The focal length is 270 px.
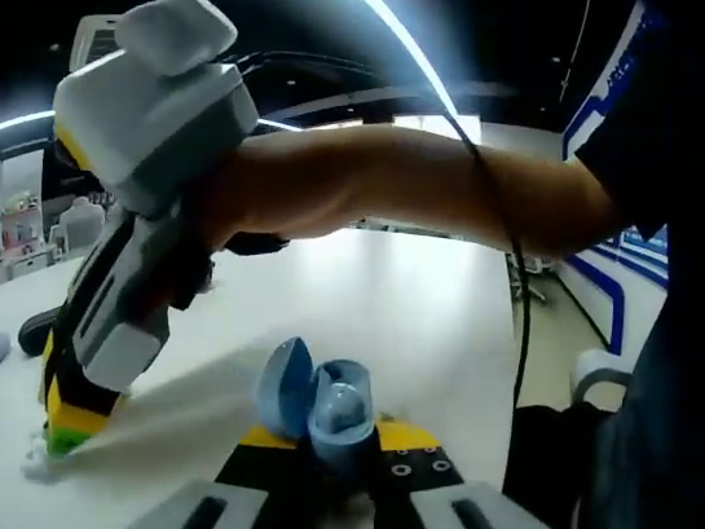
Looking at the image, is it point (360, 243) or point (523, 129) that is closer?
point (360, 243)

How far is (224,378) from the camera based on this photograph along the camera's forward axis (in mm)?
146

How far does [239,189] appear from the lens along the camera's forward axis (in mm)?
99

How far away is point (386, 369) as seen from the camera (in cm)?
16.7

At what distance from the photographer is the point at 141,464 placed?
0.226 ft

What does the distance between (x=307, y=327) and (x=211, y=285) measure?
18.5cm

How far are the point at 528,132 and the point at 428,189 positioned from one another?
4.979 metres

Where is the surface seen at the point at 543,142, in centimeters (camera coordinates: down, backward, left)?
(-209.2, -337.4, -317.7)

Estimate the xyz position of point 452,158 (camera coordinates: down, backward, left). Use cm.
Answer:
(-5.8, -13.2, -5.3)

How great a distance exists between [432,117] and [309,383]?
5.262 metres

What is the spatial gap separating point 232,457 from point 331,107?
5290 mm

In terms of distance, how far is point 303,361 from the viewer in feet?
0.330

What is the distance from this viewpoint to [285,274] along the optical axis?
378 mm

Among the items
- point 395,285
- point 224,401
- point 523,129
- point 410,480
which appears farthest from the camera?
point 523,129

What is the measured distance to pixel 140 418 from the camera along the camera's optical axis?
0.316 feet

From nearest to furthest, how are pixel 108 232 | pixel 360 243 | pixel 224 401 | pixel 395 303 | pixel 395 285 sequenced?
pixel 108 232 < pixel 224 401 < pixel 395 303 < pixel 395 285 < pixel 360 243

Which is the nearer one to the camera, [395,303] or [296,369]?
[296,369]

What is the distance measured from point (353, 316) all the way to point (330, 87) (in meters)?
4.526

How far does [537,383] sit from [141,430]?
166.3 centimetres

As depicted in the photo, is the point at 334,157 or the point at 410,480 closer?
the point at 410,480

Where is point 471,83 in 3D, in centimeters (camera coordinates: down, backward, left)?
(-263.2, -301.2, -172.2)

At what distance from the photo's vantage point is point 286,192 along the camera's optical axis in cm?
11.2

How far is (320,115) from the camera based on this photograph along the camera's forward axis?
191.95 inches
